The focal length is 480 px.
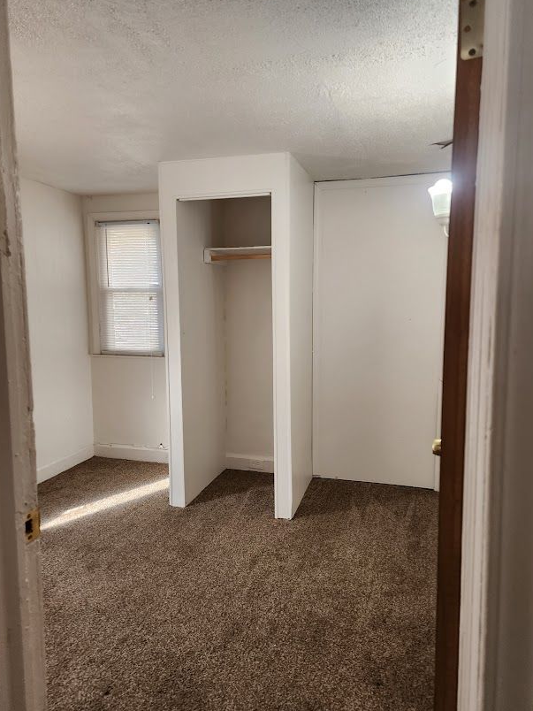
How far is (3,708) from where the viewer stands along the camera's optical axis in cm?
80

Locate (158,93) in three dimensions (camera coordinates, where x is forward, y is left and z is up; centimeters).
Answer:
(214, 48, 116)

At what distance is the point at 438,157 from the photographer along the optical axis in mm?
3172

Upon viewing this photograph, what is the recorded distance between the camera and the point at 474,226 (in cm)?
70

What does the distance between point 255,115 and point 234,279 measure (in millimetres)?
1816

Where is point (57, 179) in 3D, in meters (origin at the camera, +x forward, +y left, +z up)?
(3.80, 1.64, 1.38)

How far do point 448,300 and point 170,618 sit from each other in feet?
7.08

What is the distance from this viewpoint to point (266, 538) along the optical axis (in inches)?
120

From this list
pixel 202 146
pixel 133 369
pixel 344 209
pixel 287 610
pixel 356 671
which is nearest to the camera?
pixel 356 671

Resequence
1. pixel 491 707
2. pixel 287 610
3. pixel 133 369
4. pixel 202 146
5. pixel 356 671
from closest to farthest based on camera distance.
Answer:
pixel 491 707 → pixel 356 671 → pixel 287 610 → pixel 202 146 → pixel 133 369

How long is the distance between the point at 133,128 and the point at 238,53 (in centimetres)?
101

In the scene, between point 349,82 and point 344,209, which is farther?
point 344,209

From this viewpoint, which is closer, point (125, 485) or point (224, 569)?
point (224, 569)

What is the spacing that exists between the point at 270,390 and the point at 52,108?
2.58 m

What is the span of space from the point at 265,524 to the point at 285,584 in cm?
69

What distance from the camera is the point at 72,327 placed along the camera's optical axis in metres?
4.37

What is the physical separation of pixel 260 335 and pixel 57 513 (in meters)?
2.05

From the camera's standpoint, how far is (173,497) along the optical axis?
3512mm

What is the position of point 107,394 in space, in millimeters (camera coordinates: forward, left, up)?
(4602, 1514, -375)

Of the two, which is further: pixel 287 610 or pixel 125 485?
pixel 125 485

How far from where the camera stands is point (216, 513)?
3.40m

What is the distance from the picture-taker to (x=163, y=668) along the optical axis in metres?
1.98

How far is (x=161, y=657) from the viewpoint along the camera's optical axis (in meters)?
2.04
